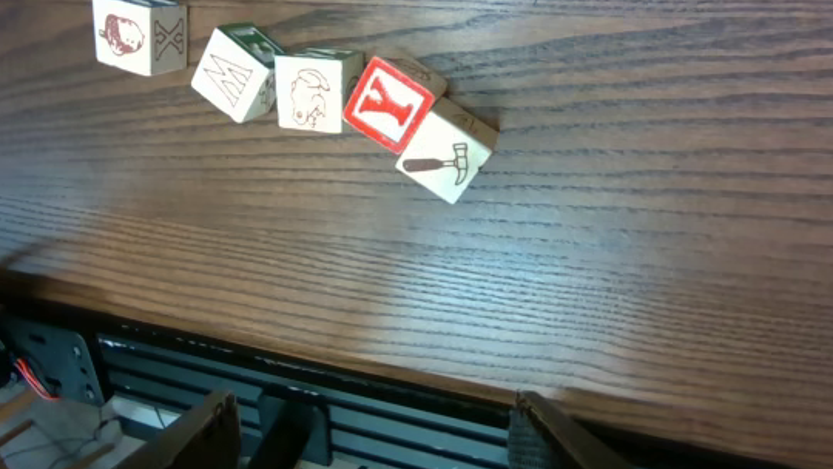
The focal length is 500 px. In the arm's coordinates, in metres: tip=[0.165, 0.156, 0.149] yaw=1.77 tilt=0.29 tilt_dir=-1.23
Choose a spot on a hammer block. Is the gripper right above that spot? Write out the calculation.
Hammer block: pixel (446, 153)
Going straight down, the gripper lands at: (462, 181)
Gap right in the image ≈ -0.008 m
Gap up in the image ≈ 0.011 m
Image right, in the arm's axes = (cos(yaw), sin(yaw)) = (cos(1.77), sin(1.77)) = (-0.198, 0.980)
Image up, in the arm's axes = (-sin(yaw), cos(yaw)) = (-0.980, -0.198)
Move = gap right · image right + gap up · image up = -0.008 · (-0.198, 0.980) + 0.011 · (-0.980, -0.198) = (-0.009, -0.010) m
Target = tip + move = (0.165, 0.156) + (-0.009, -0.010) = (0.156, 0.146) m
Distance to move = √((-0.009)² + (-0.010)²) = 0.013 m
Lined up (within 0.02 m)? 0.013 < 0.02, so yes
